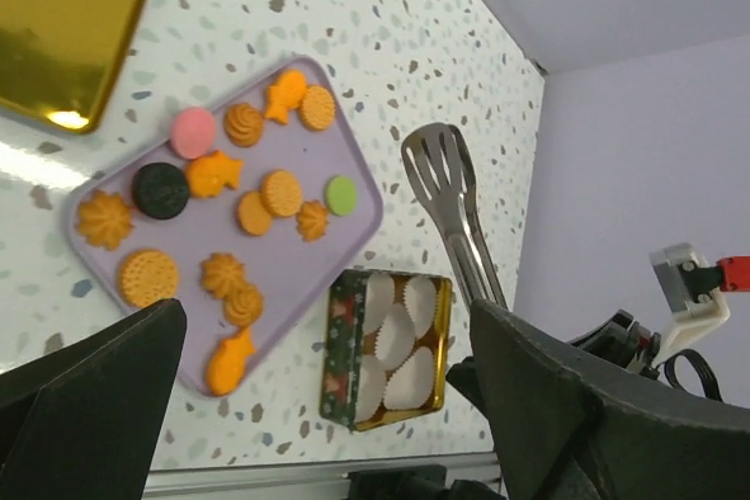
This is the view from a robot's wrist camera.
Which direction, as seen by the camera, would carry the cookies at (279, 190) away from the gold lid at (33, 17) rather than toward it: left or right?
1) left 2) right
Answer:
2
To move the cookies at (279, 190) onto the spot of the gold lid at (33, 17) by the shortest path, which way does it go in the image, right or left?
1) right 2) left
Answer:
2
